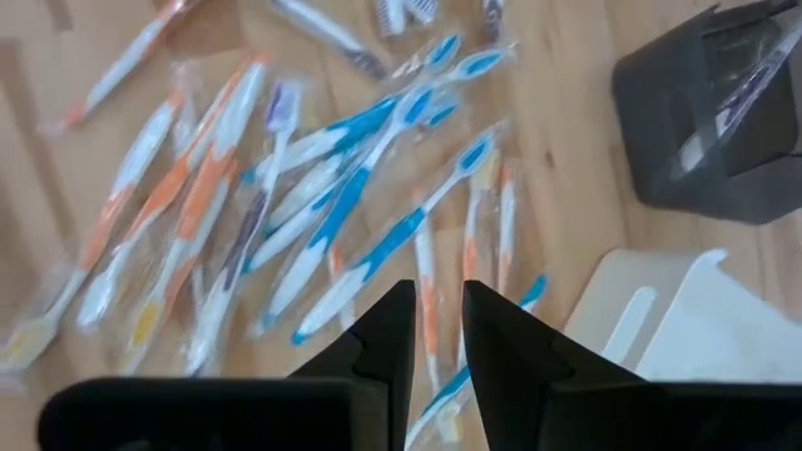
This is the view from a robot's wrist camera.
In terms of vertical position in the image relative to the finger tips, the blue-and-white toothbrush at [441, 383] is further down.
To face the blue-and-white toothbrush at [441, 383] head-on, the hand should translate 1.9 cm right and 15.5 cm down.
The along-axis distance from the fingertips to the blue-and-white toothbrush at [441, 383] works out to 14.1 cm.
